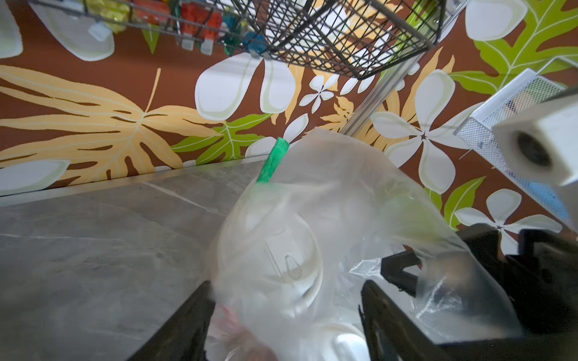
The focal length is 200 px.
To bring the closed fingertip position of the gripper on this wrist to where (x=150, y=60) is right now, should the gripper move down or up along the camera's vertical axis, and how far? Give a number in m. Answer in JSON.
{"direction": "up", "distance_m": 0.175}

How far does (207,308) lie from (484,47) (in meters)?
0.598

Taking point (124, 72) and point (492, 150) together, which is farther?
point (492, 150)

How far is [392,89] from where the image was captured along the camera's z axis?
1.744ft

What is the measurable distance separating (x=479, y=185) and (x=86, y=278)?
68.1 centimetres

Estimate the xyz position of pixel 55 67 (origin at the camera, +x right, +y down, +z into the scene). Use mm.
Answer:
(-221, -99, 192)

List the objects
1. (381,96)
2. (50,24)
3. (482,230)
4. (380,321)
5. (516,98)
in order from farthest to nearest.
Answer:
1. (381,96)
2. (516,98)
3. (50,24)
4. (482,230)
5. (380,321)

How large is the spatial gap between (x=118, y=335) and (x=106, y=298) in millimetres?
41

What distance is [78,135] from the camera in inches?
9.83

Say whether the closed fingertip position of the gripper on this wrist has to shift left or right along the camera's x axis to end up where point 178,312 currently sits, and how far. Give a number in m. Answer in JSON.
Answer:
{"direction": "left", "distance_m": 0.040}

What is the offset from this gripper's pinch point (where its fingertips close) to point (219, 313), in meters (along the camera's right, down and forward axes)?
(-0.051, 0.044, 0.055)

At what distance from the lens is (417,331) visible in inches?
2.60

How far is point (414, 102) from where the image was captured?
50.3 centimetres

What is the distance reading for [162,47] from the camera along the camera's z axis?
224mm

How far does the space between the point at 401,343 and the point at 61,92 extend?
0.334m

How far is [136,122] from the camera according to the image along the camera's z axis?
275 mm

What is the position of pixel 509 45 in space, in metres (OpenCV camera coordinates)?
(0.408, -0.229, 0.372)

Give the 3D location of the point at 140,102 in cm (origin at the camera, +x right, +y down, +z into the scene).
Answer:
(-18.6, -9.1, 25.7)

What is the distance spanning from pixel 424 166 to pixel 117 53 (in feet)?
1.989

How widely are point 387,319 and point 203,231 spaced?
30.1 cm

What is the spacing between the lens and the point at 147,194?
1.030 ft

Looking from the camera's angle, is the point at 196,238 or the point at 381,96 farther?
the point at 381,96

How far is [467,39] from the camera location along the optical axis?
414 millimetres

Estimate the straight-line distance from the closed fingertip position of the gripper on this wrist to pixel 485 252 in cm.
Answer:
14.8

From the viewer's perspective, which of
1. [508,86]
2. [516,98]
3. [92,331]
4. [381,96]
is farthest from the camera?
[381,96]

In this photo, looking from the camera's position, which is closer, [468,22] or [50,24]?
[50,24]

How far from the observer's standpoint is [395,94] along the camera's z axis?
1.754 ft
